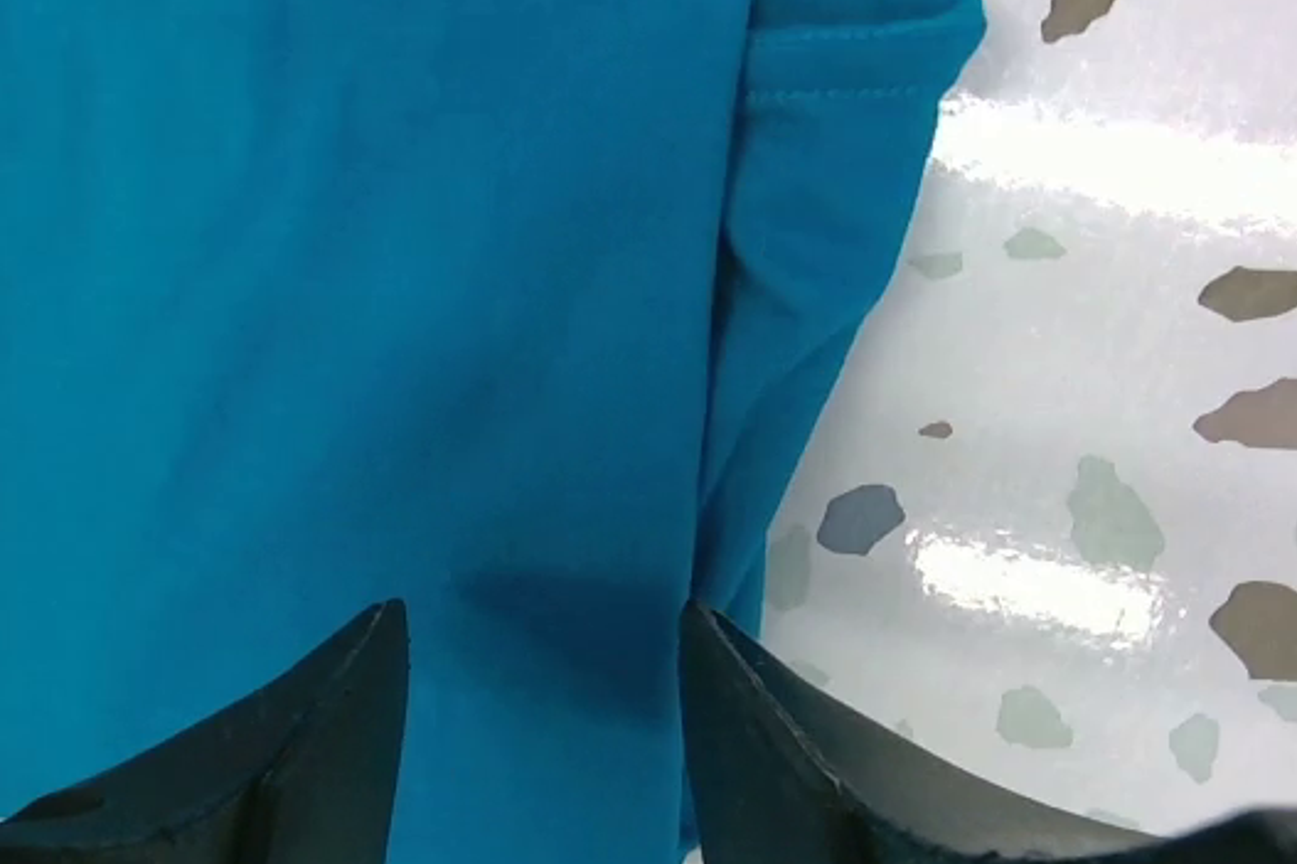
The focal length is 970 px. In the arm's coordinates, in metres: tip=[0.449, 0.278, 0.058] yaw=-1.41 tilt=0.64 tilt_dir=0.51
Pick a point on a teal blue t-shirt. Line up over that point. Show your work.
Teal blue t-shirt: pixel (237, 272)
Going straight down, the gripper lands at: (569, 579)
Offset right in the picture ≈ -0.064 m
Offset up in the picture ≈ 0.051 m
Picture right, in the arm's axes = (cos(yaw), sin(yaw)) = (cos(-1.41), sin(-1.41)) = (0.160, -0.987)
Picture up, in the arm's axes = (-sin(yaw), cos(yaw)) = (0.987, 0.160)
Move = offset right × picture right + offset up × picture up = -0.064 × (0.160, -0.987) + 0.051 × (0.987, 0.160) = (0.040, 0.071) m
Target = tip + move = (0.449, 0.278) + (0.040, 0.071) = (0.489, 0.349) m
Distance to move = √(0.040² + 0.071²) = 0.081 m
Lined up before moving (within 0.02 m)? 0.081 ≥ 0.02, so no
